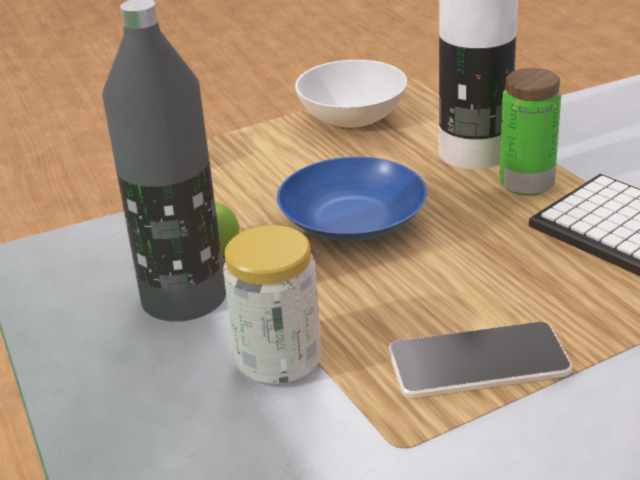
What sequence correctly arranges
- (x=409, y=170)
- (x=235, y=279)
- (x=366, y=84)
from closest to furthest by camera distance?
(x=235, y=279), (x=409, y=170), (x=366, y=84)

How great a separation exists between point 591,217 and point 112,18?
103.09 inches

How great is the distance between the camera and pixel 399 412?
907 millimetres

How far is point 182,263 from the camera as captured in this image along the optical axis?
1.00 meters

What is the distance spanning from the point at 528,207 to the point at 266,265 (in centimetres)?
40.8

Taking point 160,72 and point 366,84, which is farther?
point 366,84

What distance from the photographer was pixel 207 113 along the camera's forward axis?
280.8cm

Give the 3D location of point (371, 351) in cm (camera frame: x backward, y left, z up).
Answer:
(-97.9, -4.8, -10.4)

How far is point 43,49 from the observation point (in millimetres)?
3254

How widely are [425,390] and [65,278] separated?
1.383ft

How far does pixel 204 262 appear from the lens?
1.01 metres

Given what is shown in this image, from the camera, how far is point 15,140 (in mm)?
2739

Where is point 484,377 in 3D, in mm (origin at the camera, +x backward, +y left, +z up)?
(-927, -146, -122)

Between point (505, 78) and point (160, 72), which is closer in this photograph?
point (160, 72)

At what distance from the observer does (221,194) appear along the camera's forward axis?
1.24 meters

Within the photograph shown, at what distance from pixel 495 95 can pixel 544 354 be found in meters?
0.37

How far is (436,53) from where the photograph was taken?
3055 millimetres

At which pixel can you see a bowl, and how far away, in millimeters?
(351, 91), 1424 millimeters
